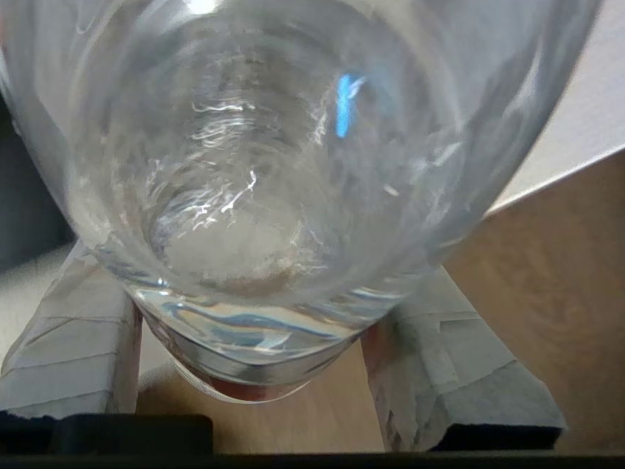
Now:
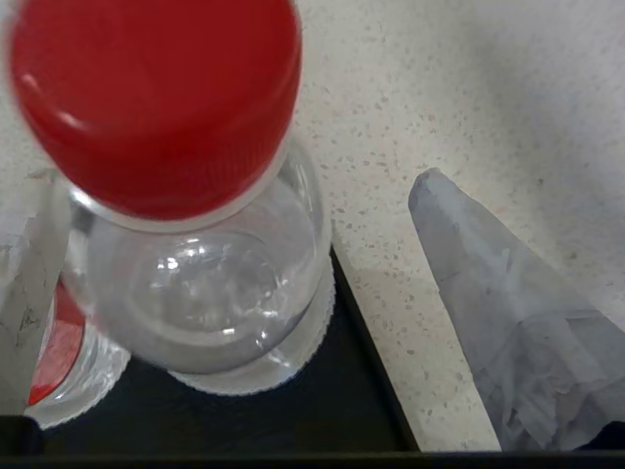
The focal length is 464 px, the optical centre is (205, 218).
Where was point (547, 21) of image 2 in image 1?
out of view
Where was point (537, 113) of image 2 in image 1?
out of view
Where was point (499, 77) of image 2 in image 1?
out of view
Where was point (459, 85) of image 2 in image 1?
out of view
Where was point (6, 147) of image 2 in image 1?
out of view
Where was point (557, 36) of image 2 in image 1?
out of view
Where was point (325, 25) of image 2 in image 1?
out of view
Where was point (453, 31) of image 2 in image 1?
out of view
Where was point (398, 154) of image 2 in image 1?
out of view
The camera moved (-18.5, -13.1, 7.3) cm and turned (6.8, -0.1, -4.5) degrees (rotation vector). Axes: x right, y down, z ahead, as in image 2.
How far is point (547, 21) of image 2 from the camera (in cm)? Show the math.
Same point in image 1: out of view, so can't triangulate
Estimated depth ~ 25.7 cm
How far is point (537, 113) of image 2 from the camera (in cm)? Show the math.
Same point in image 1: out of view, so can't triangulate
Estimated depth ~ 24.2 cm
